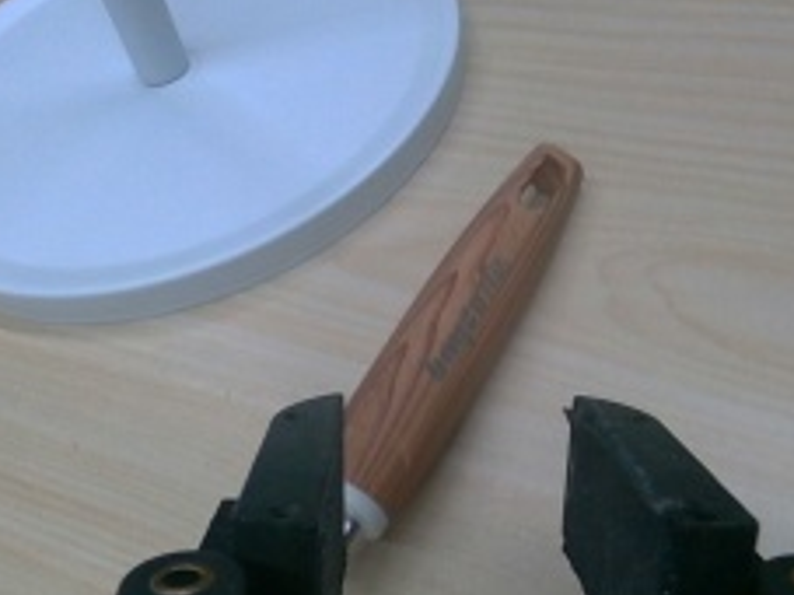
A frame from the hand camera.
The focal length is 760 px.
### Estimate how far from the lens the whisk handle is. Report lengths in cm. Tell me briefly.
That's 17.8 cm.

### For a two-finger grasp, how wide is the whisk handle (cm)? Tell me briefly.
roughly 2.4 cm

